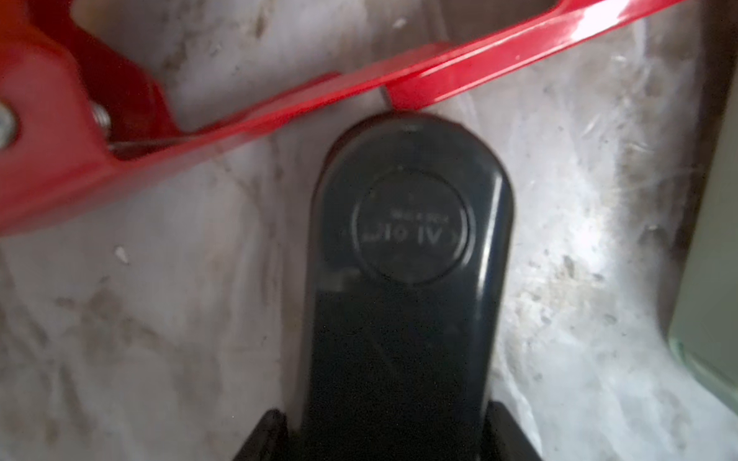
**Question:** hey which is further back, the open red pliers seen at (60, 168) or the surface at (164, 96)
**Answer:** The surface at (164, 96).

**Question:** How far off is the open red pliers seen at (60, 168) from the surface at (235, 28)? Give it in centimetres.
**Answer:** Around 3.8 centimetres.

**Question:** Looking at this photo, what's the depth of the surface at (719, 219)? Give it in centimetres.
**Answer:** Around 7.7 centimetres.

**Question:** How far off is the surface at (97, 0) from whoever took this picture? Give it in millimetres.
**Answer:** Around 79 millimetres.

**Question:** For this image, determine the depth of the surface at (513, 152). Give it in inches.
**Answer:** Around 3.3 inches.

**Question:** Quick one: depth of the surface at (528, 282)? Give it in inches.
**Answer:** Around 3.5 inches.

